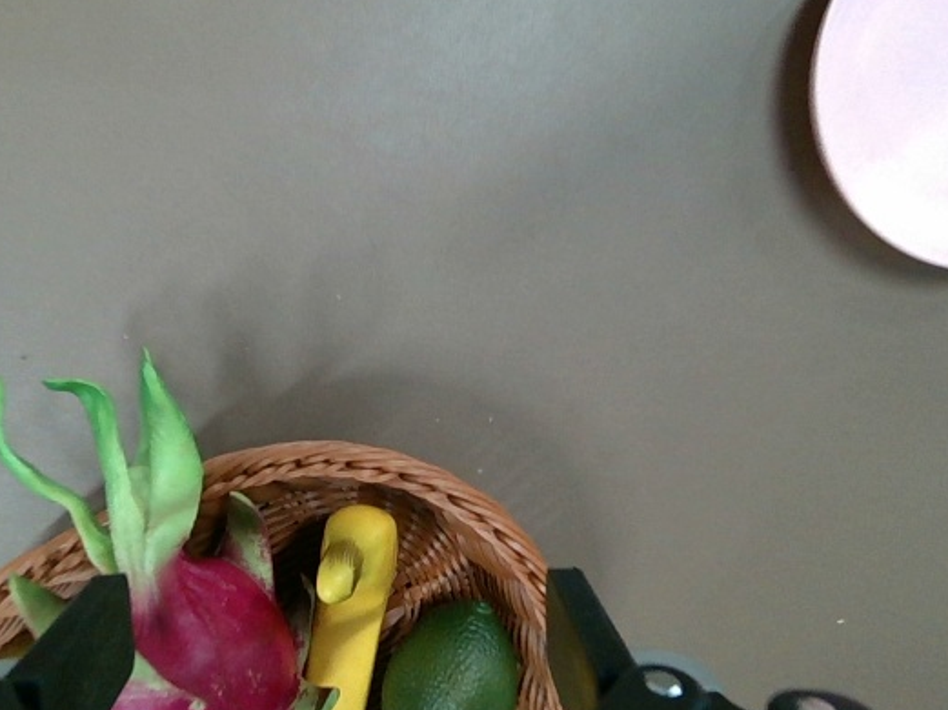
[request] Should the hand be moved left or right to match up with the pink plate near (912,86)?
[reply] Right.
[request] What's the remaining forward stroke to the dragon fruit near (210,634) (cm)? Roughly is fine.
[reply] Approximately 11 cm.
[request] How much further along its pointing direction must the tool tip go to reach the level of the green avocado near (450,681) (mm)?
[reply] Approximately 148 mm.
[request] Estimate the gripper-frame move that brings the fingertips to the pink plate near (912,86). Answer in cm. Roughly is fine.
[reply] Right: 29 cm, then up: 16 cm, then forward: 22 cm.
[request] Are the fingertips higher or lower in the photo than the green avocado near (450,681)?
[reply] Higher.
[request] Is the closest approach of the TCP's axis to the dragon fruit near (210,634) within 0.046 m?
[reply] No.
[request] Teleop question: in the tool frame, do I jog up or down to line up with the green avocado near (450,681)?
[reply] Down.
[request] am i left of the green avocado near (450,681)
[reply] Yes.
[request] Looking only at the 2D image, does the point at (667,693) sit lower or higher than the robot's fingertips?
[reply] Lower.
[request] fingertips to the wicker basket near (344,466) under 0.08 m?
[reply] No.
